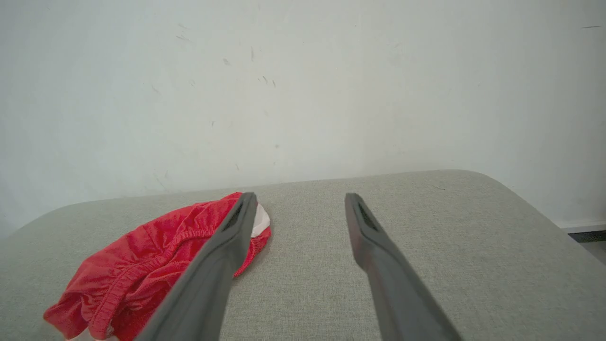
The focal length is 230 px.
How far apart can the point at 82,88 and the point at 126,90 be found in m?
0.134

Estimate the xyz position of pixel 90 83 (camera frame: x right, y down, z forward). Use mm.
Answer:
(-542, -221, 579)

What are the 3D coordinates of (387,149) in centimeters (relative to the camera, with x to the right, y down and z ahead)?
(21.3, -4.9, 57.5)

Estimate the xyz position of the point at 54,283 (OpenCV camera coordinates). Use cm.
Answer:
(-34.4, 15.9, 30.5)

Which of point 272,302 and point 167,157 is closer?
point 272,302

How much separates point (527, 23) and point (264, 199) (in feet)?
2.013

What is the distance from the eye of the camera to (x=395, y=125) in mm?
545

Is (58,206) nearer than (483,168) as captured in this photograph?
No

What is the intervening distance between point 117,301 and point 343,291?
22.1 centimetres

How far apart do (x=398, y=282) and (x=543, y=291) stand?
0.271m

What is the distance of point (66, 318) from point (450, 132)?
2.298 ft

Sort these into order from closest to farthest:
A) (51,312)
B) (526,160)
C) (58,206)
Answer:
(51,312) < (526,160) < (58,206)

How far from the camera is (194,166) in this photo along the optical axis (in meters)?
0.661

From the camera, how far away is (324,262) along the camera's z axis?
27.8cm

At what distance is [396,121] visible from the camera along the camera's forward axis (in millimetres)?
541

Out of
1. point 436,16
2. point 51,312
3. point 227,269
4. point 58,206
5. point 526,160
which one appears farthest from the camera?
point 58,206

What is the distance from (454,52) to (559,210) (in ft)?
1.812

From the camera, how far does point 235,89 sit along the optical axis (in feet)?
1.792

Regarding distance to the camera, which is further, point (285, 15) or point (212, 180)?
point (212, 180)

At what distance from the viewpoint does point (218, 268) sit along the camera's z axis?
0.071 metres

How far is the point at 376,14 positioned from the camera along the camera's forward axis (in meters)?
0.448

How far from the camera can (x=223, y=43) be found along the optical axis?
502mm

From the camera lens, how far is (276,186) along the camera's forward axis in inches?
19.42
